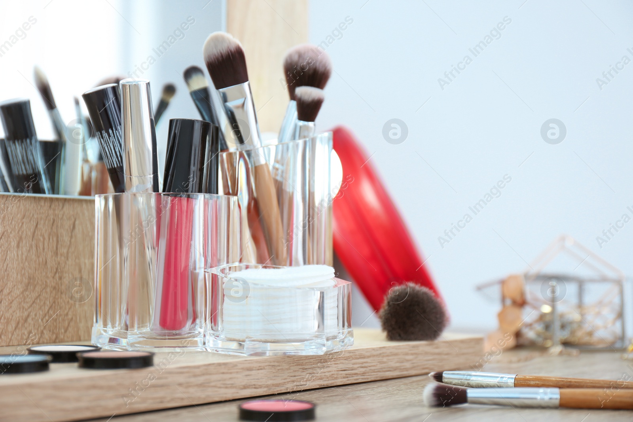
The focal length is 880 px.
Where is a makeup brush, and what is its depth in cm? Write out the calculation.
Pixel: (244, 131)
Edges: (216, 32), (284, 263)
Size in pixels = √((284 − 216)² + (263 − 32)²) = 241 px
Actual size ≈ 14.6 cm
Distance from the camera = focal length × actual size / size in pixels = 880 × 14.6 / 241 = 53.3 cm
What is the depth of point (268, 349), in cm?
46.9
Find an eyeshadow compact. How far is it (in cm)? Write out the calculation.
Pixel: (115, 359)
Edges: (78, 360), (153, 359)
Size in pixels = √((153 − 78)² + (360 − 359)²) = 75 px
Actual size ≈ 3.6 cm
Distance from the camera = focal length × actual size / size in pixels = 880 × 3.6 / 75 = 42.2 cm
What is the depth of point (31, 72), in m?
0.556
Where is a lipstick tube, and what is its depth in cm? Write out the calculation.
Pixel: (139, 137)
Edges: (135, 80), (142, 191)
Size in pixels = √((142 − 135)² + (191 − 80)²) = 111 px
Actual size ≈ 6.1 cm
Distance from the camera = focal length × actual size / size in pixels = 880 × 6.1 / 111 = 48.4 cm
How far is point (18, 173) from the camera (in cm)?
52.8
